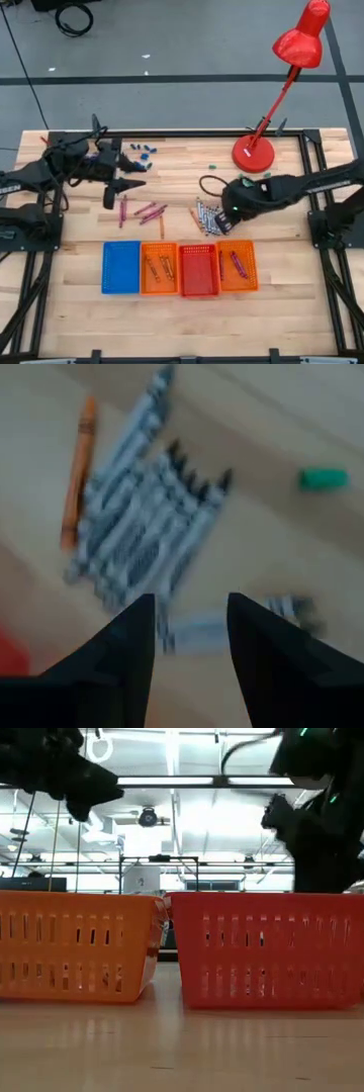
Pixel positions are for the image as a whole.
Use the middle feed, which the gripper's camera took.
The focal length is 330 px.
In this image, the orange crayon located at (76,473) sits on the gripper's left.
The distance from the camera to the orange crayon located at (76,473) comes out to eight inches.
